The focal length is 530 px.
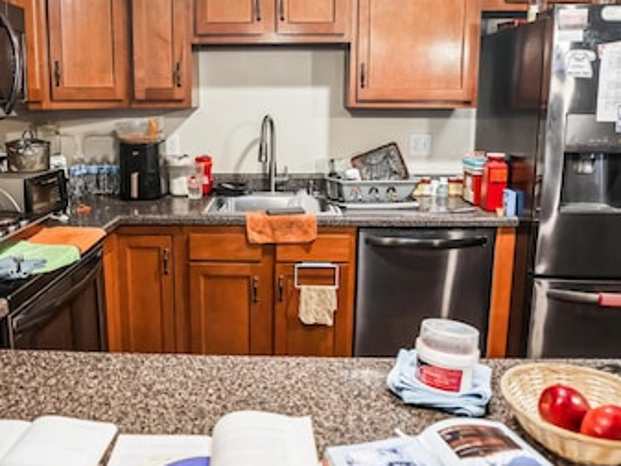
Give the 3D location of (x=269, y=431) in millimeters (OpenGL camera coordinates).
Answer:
(-64, -292, -807)

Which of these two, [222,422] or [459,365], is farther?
[459,365]

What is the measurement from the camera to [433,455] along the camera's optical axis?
0.82 meters

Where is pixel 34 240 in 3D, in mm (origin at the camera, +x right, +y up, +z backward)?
(-1050, -27, -1904)

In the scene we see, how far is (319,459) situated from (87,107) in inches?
88.0

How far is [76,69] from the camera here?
7.93 feet

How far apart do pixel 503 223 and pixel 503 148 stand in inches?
16.1

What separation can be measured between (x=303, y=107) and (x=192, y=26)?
76 centimetres

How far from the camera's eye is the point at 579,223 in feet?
7.63

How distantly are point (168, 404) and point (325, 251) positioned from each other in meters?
1.54

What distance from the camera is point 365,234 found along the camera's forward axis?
2434 mm

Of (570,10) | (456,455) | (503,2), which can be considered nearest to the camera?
(456,455)

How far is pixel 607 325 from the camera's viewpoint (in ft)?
7.97

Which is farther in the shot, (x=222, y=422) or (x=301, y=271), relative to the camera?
(x=301, y=271)

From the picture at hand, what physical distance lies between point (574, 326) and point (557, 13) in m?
1.31

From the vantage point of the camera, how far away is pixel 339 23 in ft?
8.43

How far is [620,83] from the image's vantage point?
2164mm

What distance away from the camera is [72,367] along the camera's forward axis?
42.1 inches

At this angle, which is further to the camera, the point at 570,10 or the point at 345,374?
the point at 570,10

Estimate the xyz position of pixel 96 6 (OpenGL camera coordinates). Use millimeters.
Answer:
(-1057, 1120, -2416)

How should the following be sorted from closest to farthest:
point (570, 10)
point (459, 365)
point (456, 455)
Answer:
point (456, 455)
point (459, 365)
point (570, 10)

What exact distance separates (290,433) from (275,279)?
1646mm

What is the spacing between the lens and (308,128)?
2973 millimetres
